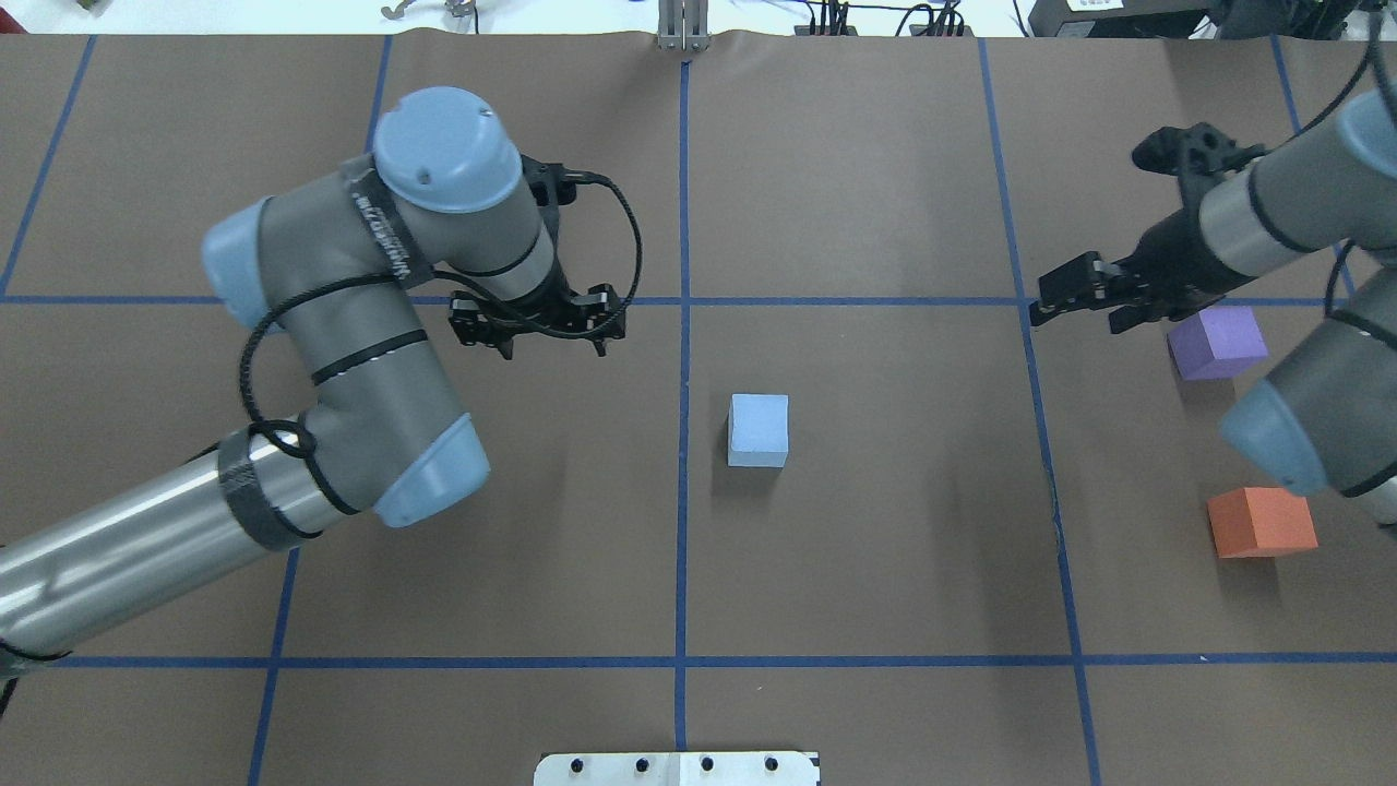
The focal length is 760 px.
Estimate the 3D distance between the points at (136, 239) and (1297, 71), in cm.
150.9
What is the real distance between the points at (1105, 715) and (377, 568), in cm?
74.1
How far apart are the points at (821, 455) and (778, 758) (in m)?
0.30
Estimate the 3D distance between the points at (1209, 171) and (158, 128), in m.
1.34
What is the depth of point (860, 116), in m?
0.99
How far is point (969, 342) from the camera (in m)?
0.89
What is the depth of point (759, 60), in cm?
102.9
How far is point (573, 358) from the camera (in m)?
0.87
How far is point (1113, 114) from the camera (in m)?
1.00
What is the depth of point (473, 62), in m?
1.02
